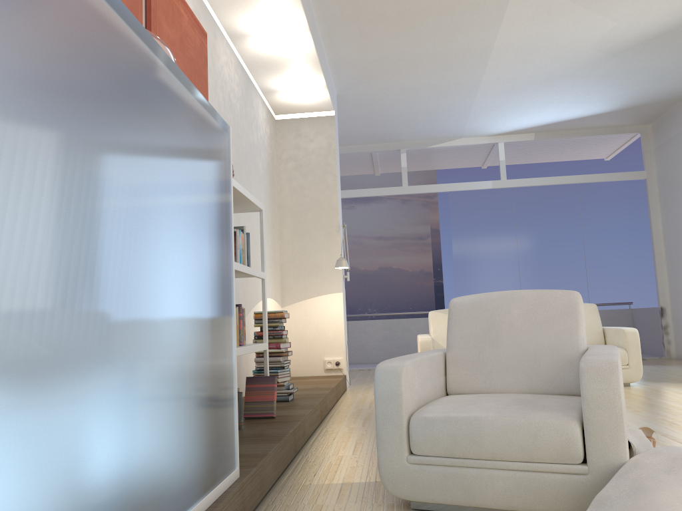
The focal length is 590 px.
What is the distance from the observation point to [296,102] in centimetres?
667

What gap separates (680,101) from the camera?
8.16 meters

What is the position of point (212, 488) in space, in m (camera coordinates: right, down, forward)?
(-0.43, 0.77, 1.95)

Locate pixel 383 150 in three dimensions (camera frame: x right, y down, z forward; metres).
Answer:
(0.68, -1.70, 9.49)

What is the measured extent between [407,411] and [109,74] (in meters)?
1.63

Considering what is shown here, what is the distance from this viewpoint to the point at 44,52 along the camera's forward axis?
3.69 ft

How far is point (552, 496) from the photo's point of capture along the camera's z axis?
6.79 ft

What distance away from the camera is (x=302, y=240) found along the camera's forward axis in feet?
22.4

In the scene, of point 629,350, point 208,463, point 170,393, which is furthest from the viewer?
point 629,350

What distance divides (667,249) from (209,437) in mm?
8682

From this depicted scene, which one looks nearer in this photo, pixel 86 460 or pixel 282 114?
pixel 86 460

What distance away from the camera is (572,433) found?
206 centimetres

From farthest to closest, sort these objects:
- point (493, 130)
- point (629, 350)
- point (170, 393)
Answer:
point (493, 130)
point (629, 350)
point (170, 393)

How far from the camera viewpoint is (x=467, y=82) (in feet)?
23.5

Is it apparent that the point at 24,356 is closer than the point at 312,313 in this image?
Yes

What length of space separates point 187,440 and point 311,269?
5.05 m

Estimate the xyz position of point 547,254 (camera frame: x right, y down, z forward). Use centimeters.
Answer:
(317, -2, 909)

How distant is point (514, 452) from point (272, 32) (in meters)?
4.11

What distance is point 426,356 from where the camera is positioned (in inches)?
104

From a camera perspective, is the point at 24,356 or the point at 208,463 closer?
the point at 24,356

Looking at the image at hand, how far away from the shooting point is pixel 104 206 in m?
1.33

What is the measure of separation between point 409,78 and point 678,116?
4089mm

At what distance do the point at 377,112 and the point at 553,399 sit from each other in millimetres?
6207
